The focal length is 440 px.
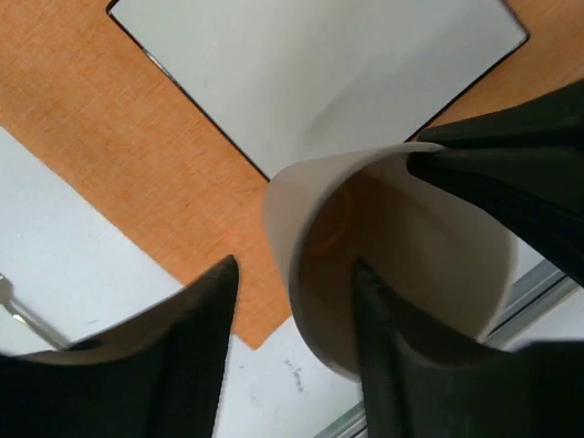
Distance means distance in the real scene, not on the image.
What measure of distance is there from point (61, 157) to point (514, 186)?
324 millimetres

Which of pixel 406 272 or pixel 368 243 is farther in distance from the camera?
pixel 368 243

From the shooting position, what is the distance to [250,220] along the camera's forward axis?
35.9cm

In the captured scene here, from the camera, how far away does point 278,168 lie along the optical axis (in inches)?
13.44

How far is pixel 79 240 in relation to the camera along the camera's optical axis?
380 millimetres

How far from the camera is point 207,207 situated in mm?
357

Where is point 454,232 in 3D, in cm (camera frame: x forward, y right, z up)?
(18.7, 7.1, -0.6)

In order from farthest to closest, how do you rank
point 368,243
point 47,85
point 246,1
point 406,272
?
point 47,85 → point 246,1 → point 368,243 → point 406,272

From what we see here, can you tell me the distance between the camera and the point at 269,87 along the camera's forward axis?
32.2cm

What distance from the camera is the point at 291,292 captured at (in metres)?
0.143

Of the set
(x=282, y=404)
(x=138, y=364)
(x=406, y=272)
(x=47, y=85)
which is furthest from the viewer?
(x=282, y=404)

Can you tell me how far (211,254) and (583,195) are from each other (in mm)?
302

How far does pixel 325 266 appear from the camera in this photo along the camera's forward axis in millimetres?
251

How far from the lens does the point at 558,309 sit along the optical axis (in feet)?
1.319

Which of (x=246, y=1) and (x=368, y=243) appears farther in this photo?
(x=246, y=1)

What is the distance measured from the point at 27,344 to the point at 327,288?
1.103 ft

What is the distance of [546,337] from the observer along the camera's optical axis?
0.413m

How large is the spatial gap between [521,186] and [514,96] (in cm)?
26.2

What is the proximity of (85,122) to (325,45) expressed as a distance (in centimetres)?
19.0

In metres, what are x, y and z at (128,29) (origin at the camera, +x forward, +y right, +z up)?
(0.307, -0.115, 0.134)

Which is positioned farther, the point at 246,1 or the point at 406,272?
the point at 246,1

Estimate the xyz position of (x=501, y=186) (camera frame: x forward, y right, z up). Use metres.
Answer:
(0.118, 0.058, 0.009)

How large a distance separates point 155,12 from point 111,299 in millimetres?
246
